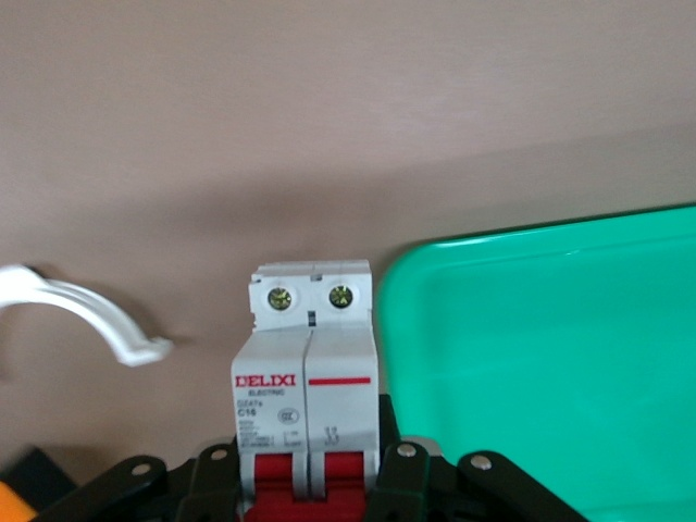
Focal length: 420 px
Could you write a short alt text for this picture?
A white Delixi circuit breaker with a red switch sits beside a green tray, with black gripper parts at the bottom edge.
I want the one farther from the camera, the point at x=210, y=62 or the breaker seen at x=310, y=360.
The point at x=210, y=62.
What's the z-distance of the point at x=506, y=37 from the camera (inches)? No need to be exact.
9 inches.
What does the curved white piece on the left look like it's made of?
Probably plastic
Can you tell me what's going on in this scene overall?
A close-up view shows a white two-pole circuit breaker with a red switch in front of black gripper parts at the bottom of the frame. A shiny green tray is on the right and a curved white piece, perhaps a handle, is on the left. They're set against a plain beige-brown surface, with a bit of something orange and black in the lower left corner.
